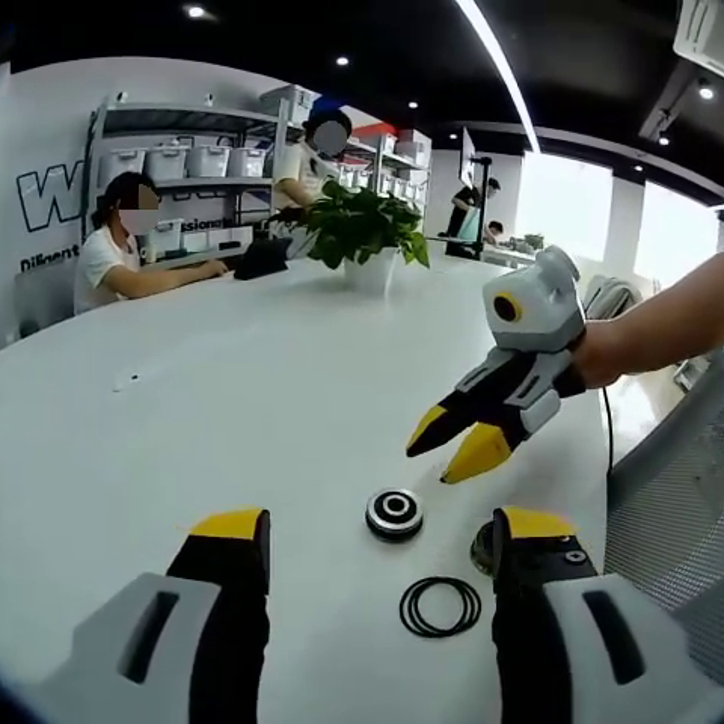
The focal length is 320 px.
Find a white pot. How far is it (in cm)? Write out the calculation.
Pixel: (367, 278)
Endpoints: (344, 261), (391, 273)
Size in pixels = √((391 − 344)² + (273 − 261)²) = 49 px
True size ≈ 13.4 cm
Distance from the camera = focal length × true size ÷ size in pixels = 320 × 13.4 ÷ 49 = 87.5 cm
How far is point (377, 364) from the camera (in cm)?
46.8
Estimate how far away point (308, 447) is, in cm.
29.6
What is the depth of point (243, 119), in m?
1.71
